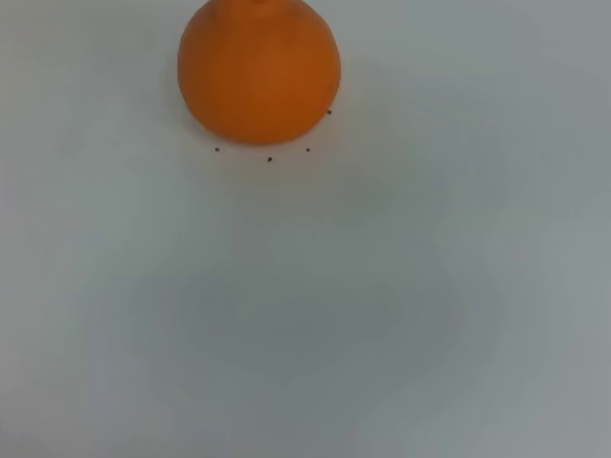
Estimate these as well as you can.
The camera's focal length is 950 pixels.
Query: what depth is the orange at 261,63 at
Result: Roughly 46 cm.
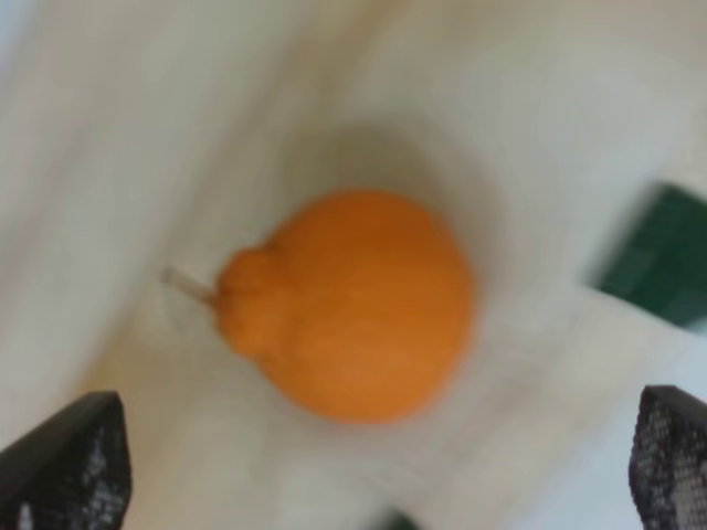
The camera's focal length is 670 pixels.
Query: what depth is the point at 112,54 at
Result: Roughly 29 cm.
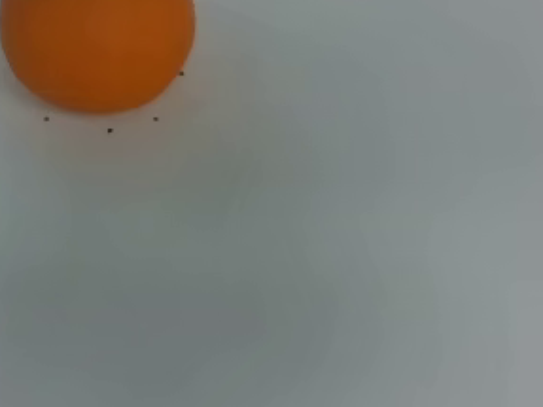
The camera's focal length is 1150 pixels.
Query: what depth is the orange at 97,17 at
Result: Roughly 46 cm.
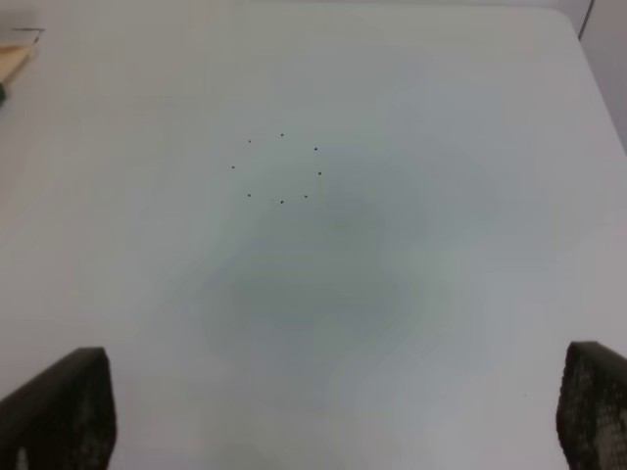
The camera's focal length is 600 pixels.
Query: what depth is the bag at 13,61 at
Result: Roughly 60 cm.
